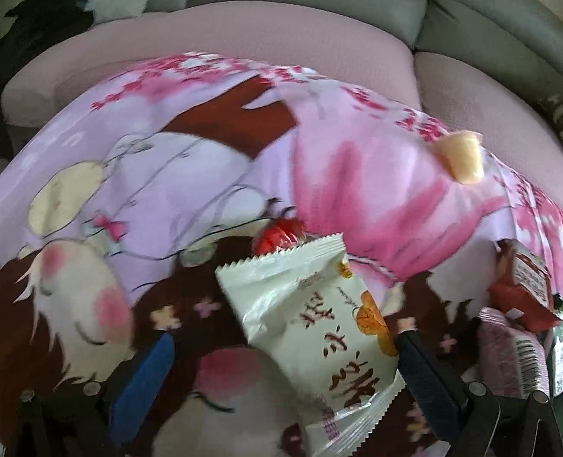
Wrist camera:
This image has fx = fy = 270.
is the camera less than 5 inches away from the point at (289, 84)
No
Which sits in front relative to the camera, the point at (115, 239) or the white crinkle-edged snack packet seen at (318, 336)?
white crinkle-edged snack packet seen at (318, 336)
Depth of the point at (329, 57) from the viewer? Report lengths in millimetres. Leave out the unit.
322
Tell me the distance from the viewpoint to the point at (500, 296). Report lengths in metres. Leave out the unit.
0.119
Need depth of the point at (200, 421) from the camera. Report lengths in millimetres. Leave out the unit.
88
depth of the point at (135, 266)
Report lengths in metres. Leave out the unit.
0.118
